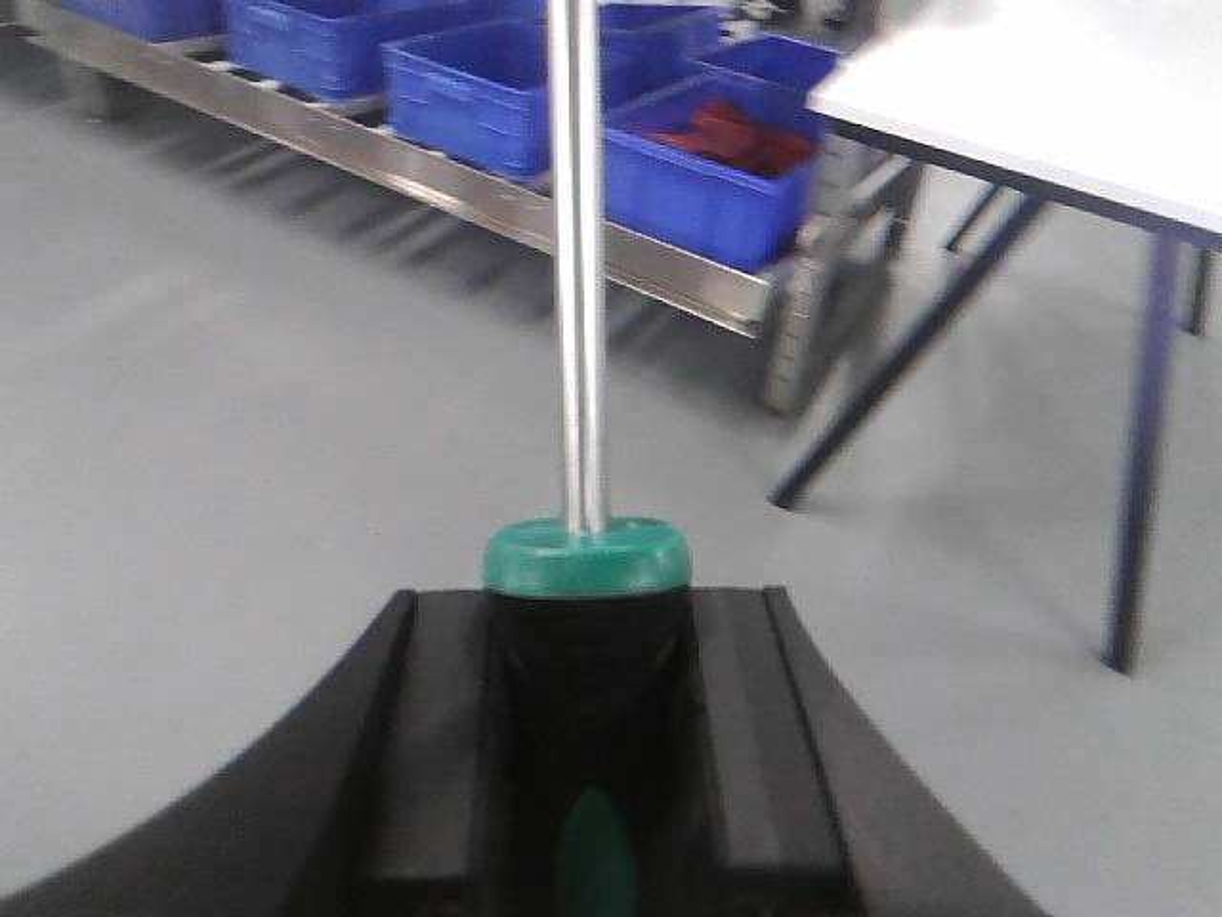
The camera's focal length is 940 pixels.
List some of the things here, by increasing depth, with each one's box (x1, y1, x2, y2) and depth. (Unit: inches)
- blue plastic bin: [605, 76, 823, 271], 58.4 in
- blue plastic bin: [384, 21, 632, 180], 66.1 in
- red cloth: [647, 99, 819, 178], 70.6 in
- blue plastic bin: [695, 34, 840, 130], 80.8 in

